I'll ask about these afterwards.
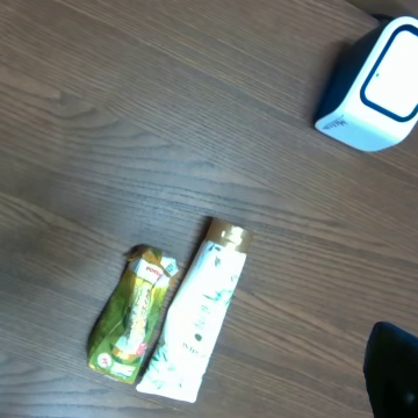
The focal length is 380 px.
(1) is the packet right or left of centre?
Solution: left
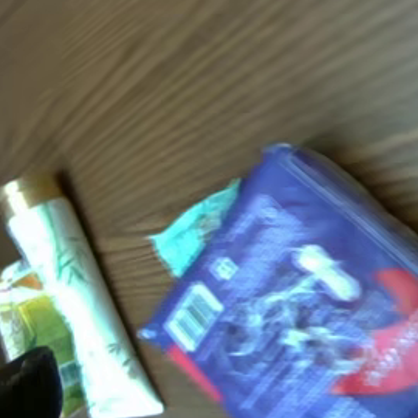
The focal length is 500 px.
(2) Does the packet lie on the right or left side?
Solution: right
